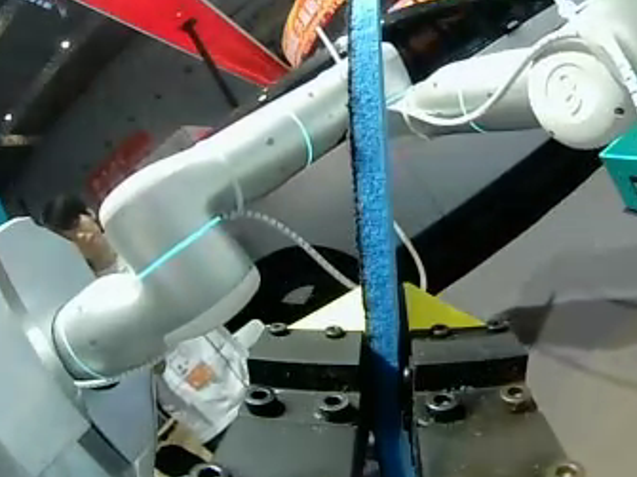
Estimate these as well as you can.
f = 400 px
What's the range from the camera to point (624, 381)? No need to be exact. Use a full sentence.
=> Point (624, 381) has a depth from the camera of 0.4 m.
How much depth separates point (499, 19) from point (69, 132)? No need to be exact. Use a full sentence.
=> The distance from the camera to point (69, 132) exceeds that to point (499, 19) by 4.1 m.
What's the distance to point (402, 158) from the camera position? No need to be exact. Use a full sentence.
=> Judging by eye, point (402, 158) is 2.6 m from the camera.
